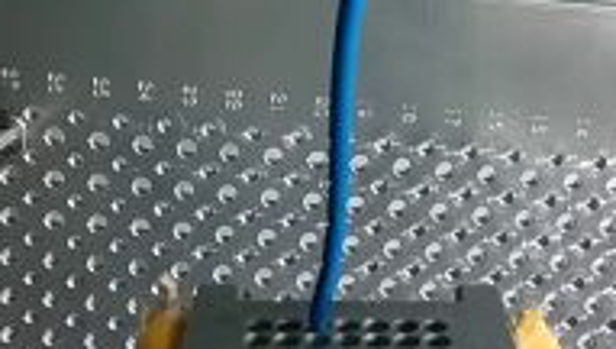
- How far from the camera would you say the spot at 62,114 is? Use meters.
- That's 0.443 meters.
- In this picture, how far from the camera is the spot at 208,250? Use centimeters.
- It's roughly 46.2 centimeters from the lens.
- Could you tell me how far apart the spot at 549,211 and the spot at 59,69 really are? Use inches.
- Close to 9.2 inches.
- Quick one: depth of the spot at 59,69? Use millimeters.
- It's roughly 438 millimeters from the lens.
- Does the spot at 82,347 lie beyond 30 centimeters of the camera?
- Yep.
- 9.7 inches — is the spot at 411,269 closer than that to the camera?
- Nope.
